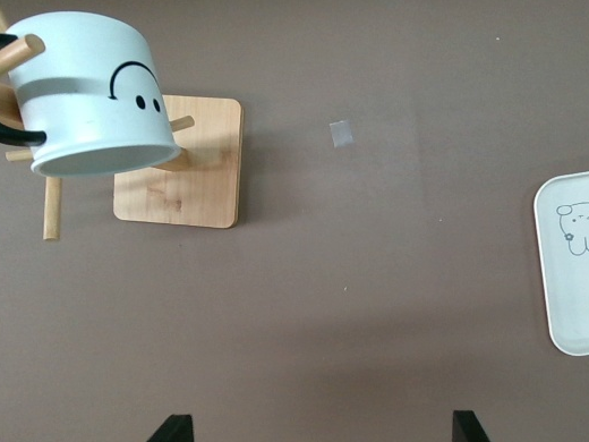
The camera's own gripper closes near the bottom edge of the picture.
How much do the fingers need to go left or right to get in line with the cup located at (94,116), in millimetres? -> left: 150 mm
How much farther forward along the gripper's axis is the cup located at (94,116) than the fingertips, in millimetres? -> 118 mm
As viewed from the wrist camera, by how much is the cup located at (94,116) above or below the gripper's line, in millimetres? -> up: 139 mm
